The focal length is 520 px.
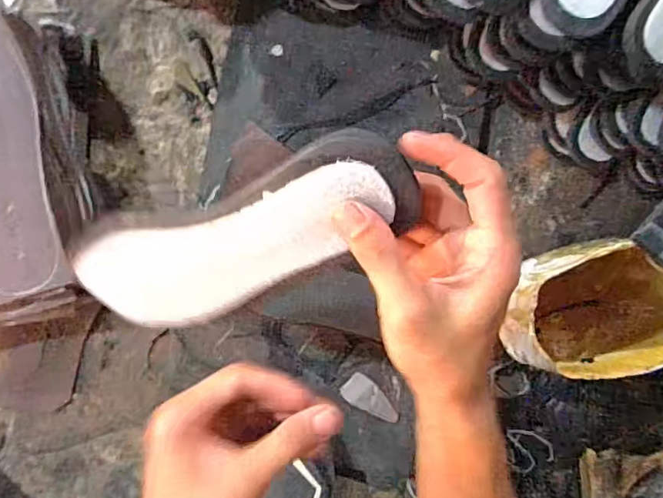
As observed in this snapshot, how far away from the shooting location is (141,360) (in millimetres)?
553

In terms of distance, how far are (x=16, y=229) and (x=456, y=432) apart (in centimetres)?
40.6

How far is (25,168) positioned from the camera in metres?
0.472

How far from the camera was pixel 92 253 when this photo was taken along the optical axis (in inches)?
13.46

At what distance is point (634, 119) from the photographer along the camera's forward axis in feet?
1.652

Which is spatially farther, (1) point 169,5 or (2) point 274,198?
(1) point 169,5

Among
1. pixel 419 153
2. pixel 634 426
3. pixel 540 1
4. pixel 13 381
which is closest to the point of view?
pixel 419 153

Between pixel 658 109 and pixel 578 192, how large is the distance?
0.448ft

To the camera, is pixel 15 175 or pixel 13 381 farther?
pixel 13 381

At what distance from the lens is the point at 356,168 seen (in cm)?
24.7

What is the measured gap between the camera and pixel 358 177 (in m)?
0.249

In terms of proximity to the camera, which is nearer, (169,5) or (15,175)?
(15,175)

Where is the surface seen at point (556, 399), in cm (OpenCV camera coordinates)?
(26.1, 17.4, 59.2)

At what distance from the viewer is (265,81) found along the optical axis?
566 millimetres

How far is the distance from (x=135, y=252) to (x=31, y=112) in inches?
9.32

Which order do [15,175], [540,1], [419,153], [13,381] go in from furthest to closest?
[13,381], [15,175], [540,1], [419,153]

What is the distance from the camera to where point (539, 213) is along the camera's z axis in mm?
604

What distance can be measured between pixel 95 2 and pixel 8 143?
182 mm

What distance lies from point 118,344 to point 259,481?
1.077 ft

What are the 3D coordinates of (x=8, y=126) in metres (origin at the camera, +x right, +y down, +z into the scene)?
(-0.279, -0.106, 0.472)

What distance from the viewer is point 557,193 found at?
1.968ft

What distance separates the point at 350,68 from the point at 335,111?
51 millimetres

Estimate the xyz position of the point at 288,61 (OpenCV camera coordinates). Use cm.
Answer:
(-4.5, -20.1, 56.8)
